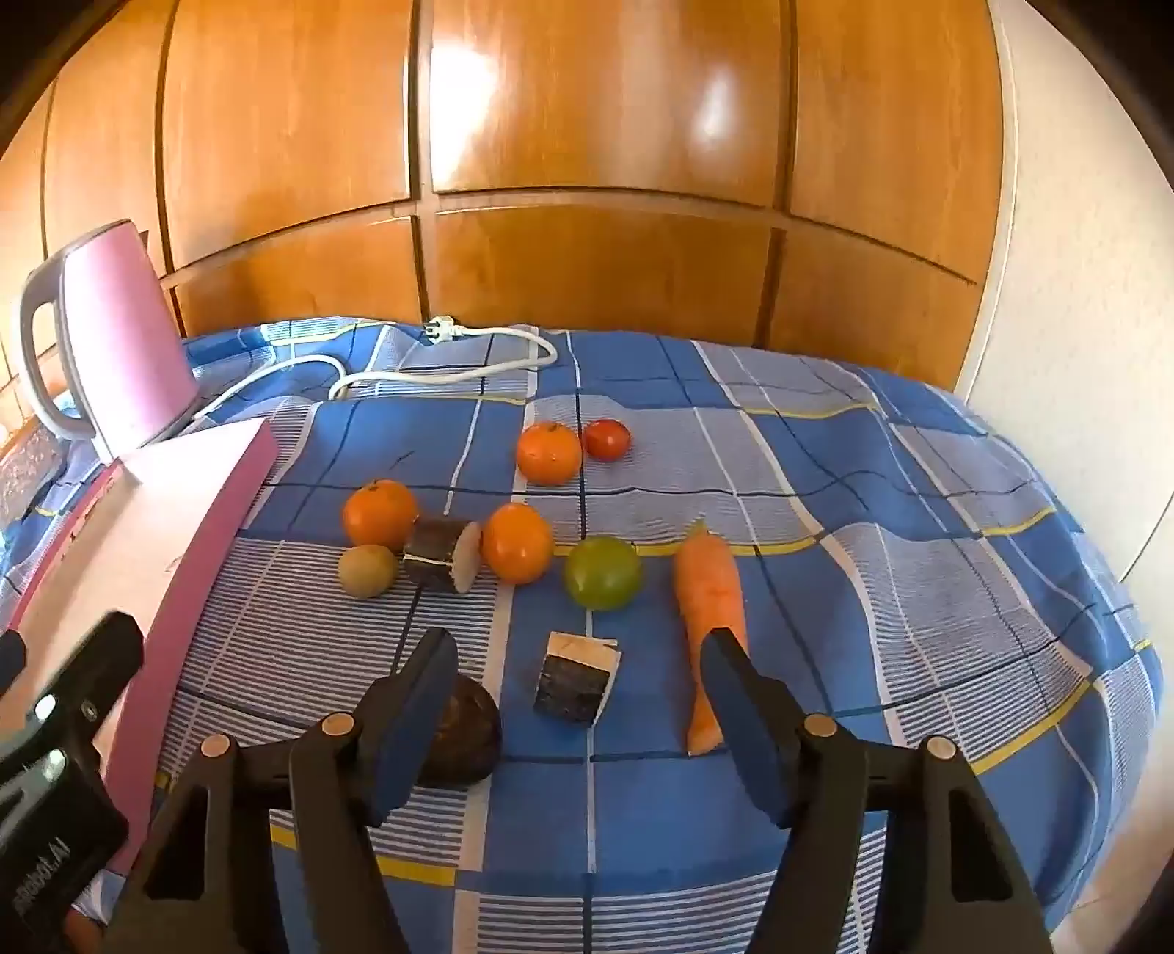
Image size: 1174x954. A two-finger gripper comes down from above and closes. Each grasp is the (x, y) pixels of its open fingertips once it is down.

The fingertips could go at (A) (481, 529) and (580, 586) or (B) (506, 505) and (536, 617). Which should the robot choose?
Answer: B

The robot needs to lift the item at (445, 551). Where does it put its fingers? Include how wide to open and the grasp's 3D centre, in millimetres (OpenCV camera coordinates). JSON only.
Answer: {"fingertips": [[393, 603], [564, 530]], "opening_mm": 90, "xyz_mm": [-43, 25, 203]}

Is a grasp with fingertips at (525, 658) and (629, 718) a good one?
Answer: Yes

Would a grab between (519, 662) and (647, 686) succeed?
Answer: Yes

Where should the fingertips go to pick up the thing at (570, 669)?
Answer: [[517, 676], [643, 701]]

